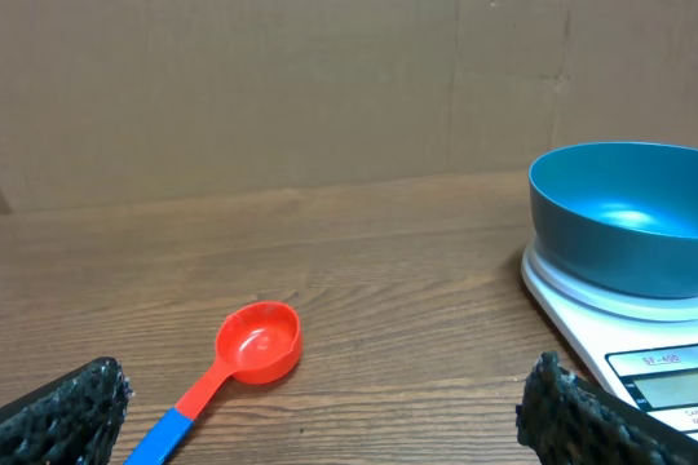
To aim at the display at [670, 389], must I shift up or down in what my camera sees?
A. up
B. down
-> B
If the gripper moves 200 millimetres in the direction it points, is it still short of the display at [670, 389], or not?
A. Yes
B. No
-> B
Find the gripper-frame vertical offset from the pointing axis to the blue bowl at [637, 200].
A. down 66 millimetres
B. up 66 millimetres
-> A
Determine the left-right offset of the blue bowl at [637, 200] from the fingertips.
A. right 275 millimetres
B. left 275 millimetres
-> A
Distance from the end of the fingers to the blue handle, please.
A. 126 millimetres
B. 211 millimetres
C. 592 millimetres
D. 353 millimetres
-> B
